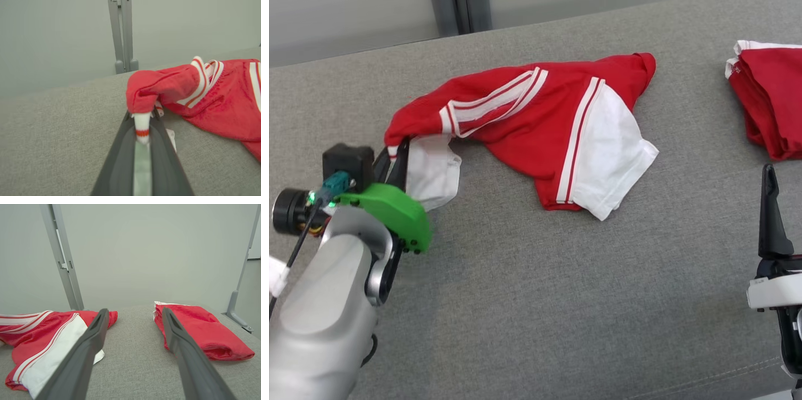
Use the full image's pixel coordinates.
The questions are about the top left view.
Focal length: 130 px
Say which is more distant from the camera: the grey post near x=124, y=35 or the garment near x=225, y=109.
the grey post
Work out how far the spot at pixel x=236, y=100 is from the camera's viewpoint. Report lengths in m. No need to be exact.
about 0.19 metres
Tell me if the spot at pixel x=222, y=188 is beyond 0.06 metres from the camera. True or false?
true
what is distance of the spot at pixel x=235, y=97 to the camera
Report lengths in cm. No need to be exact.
about 19 centimetres
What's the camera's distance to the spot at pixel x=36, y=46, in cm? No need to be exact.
about 46 centimetres
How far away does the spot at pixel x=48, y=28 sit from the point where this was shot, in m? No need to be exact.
about 0.44 metres
